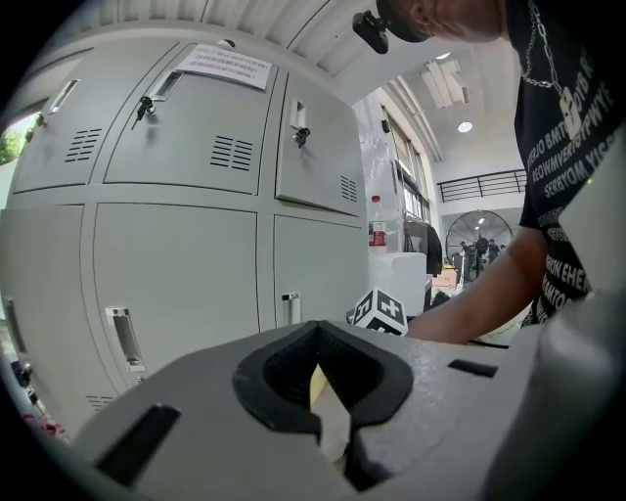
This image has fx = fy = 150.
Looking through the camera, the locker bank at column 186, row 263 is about 0.172 m away.
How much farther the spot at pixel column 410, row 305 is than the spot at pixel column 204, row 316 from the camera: 0.364 m.
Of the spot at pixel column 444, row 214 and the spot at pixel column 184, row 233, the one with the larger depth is the spot at pixel column 444, row 214.
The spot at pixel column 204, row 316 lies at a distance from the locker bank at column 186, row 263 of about 0.084 m.
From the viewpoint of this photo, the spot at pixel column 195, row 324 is 0.173 m away.
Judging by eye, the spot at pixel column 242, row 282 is 0.222 m from the camera.
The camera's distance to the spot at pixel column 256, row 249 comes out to 0.239 m.
